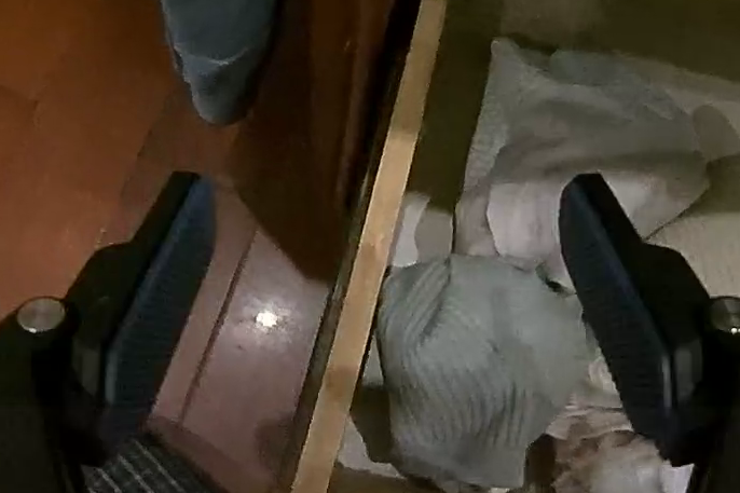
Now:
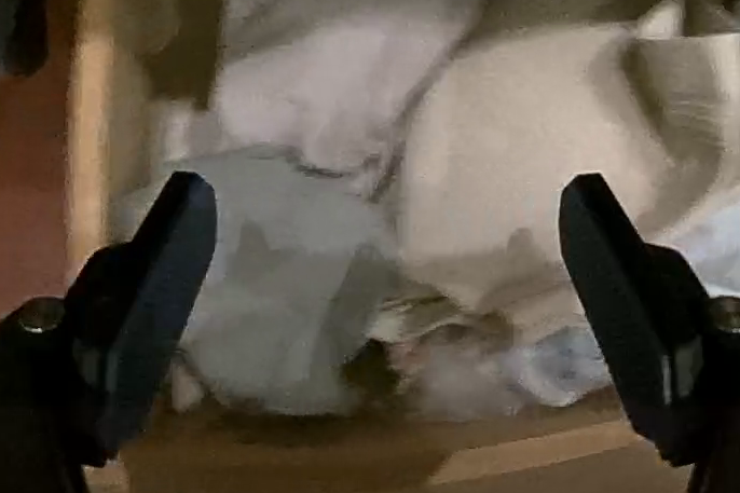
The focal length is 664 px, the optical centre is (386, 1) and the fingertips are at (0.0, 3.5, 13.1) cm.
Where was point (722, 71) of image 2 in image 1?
out of view
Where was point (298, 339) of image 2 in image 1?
[496, 425]
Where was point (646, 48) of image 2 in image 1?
out of view
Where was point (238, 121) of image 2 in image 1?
[499, 233]
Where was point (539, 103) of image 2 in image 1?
[739, 264]
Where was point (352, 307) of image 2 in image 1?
[545, 405]
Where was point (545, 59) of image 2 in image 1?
out of view
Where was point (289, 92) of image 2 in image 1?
[547, 218]
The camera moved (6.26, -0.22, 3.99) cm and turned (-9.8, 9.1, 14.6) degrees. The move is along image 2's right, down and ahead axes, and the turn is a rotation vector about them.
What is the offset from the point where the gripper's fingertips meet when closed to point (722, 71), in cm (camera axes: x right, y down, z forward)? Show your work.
In image 1: out of view, so can't triangulate
Depth ≈ 15.3 cm
Right of the camera ≈ 8.6 cm
Down from the camera ≈ 1.8 cm
From the fingertips = (right, down, depth) − fingertips = (8.6, 1.8, 15.3) − (0.0, 3.5, 13.1) = (8.6, -1.7, 2.2) cm
Between the fingers? no
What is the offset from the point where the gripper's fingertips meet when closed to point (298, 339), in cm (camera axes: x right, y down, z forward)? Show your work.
In image 1: (496, 425)
Lens distortion: too large to triangulate
Depth ≈ 17.4 cm
Right of the camera ≈ -2.6 cm
Down from the camera ≈ 9.8 cm
From the fingertips = (right, down, depth) − fingertips = (-2.6, 9.8, 17.4) − (0.0, 3.5, 13.1) = (-2.6, 6.3, 4.3) cm
Between the fingers? no
